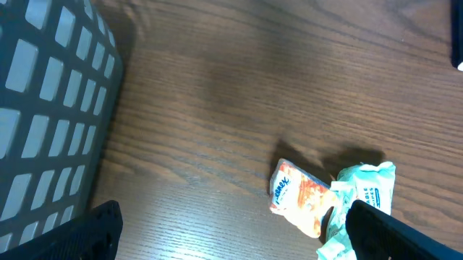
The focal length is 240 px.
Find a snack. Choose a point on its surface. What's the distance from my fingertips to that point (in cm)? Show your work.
Where the fingertips would meet: pixel (231, 213), depth ≈ 9.5 cm
Snack: pixel (302, 198), depth ≈ 21.5 cm
Forward = object depth − fingertip depth = 21.5 − 9.5 = 12.0 cm
Right of the fingertips ≈ 6.4 cm
Down from the fingertips ≈ 2.9 cm
Distance = √(forward² + right² + down²) = √(12.0² + 6.4² + 2.9²) = 13.9 cm
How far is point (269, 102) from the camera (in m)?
0.27
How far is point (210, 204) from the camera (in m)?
0.25
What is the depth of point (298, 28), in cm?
27.6
